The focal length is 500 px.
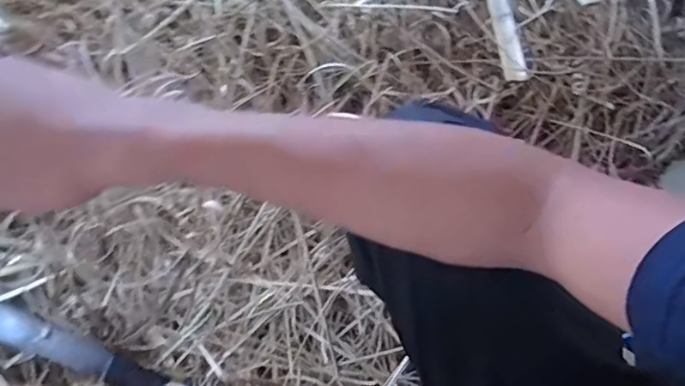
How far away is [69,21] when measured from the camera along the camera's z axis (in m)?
0.68

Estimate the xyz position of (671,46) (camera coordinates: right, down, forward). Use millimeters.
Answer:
(486, -216, 681)

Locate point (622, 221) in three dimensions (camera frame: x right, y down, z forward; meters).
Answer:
(0.147, 0.015, 0.248)

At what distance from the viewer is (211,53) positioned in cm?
66.4

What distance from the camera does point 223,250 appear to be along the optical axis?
63.4 cm

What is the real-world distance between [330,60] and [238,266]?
0.29 metres

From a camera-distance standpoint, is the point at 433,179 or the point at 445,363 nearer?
the point at 433,179

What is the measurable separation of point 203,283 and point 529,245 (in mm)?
466

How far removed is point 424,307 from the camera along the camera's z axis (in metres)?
0.36

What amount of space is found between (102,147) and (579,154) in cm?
59.9

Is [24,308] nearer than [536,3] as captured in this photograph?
No

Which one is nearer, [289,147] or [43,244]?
[289,147]

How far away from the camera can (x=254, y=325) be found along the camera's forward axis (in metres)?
0.65

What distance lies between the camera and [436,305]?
35.5cm

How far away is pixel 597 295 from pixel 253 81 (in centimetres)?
54.1

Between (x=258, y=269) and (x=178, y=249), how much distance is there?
0.10 m

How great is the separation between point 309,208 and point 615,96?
588 millimetres

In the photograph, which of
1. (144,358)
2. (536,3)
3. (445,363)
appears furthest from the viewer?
(144,358)

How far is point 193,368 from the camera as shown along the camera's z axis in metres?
0.66

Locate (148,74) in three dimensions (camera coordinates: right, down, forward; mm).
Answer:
(-235, -148, 648)

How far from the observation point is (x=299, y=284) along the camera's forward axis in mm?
638

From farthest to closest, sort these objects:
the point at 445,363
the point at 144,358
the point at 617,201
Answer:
1. the point at 144,358
2. the point at 445,363
3. the point at 617,201

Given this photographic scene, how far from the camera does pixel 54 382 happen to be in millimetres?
681
